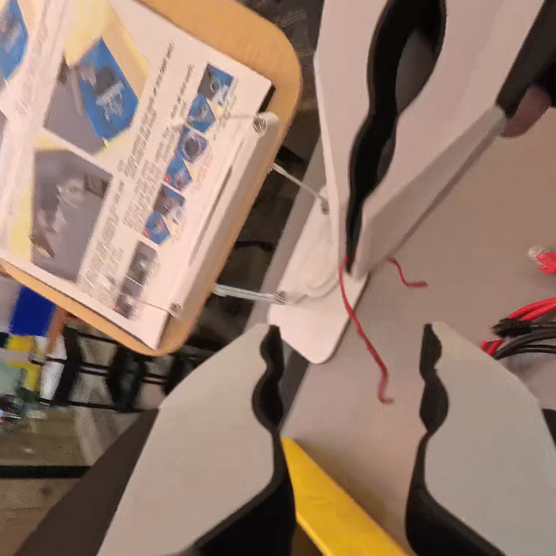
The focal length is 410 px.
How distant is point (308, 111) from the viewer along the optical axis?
2.306 metres

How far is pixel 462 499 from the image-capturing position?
60mm

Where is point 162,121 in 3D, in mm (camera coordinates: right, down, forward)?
(-99, -137, 448)

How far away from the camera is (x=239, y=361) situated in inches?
4.23

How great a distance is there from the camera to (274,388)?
0.098 m

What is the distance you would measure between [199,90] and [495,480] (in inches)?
17.04

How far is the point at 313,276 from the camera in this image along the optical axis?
55.3cm

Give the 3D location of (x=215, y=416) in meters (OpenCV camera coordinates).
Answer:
(-0.013, 0.030, 0.088)

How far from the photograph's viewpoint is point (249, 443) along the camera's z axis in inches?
3.11

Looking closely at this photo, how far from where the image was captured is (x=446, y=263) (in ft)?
1.300

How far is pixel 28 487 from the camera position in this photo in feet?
9.890

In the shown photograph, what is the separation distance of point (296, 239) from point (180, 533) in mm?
579

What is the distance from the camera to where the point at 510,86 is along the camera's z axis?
0.101 m

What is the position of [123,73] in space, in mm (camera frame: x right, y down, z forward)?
(-132, -176, 456)
